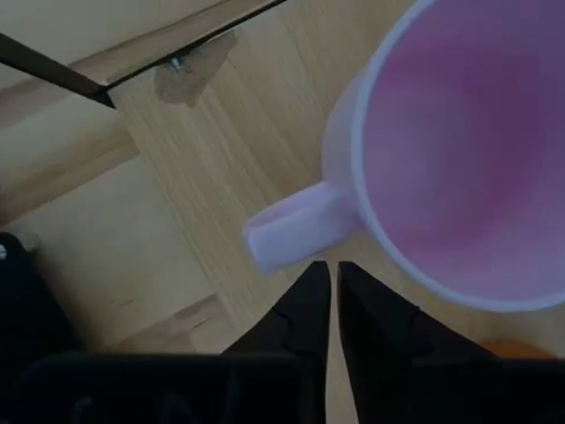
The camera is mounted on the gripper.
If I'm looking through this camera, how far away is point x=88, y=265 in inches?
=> ~8.9 inches
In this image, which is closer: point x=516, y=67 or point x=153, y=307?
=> point x=516, y=67
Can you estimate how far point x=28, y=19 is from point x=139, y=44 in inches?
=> ~2.3 inches
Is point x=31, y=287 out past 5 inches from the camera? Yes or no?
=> yes
